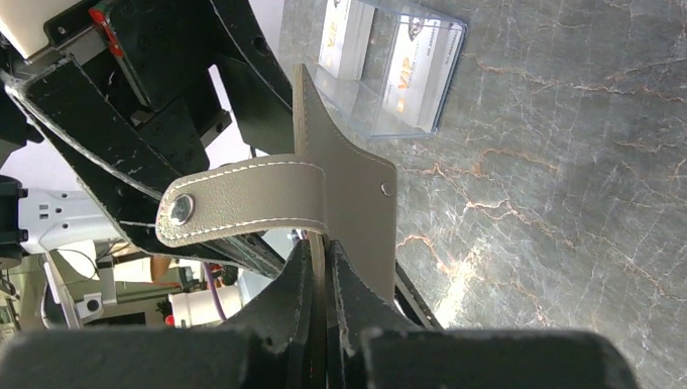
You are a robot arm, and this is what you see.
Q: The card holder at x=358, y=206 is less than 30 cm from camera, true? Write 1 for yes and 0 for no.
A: 1
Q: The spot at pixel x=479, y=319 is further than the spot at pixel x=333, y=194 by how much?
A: 19.1 cm
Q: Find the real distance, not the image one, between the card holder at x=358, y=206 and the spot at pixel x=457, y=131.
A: 21.0 cm
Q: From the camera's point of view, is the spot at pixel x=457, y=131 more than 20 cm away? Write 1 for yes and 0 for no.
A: 1
